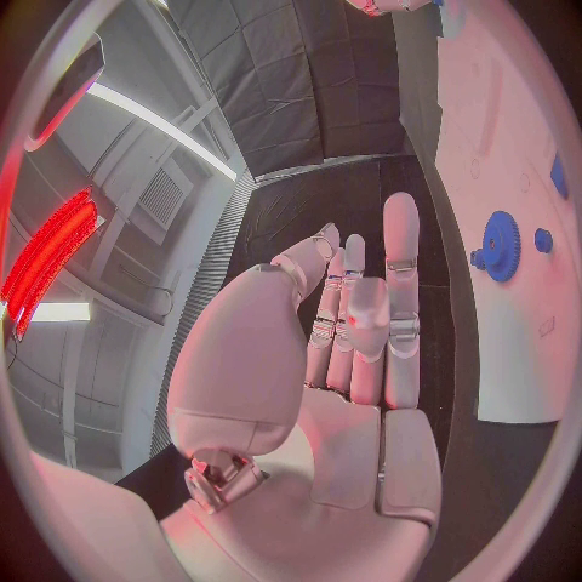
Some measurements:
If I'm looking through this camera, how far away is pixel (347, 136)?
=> 0.905 m.
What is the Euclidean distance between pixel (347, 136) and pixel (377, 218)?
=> 0.576 m.
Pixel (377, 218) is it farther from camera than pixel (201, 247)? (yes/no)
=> No.
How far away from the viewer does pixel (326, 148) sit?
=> 1.027 m.
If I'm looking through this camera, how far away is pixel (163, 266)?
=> 1.505 m.
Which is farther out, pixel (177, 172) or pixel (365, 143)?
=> Pixel (177, 172).
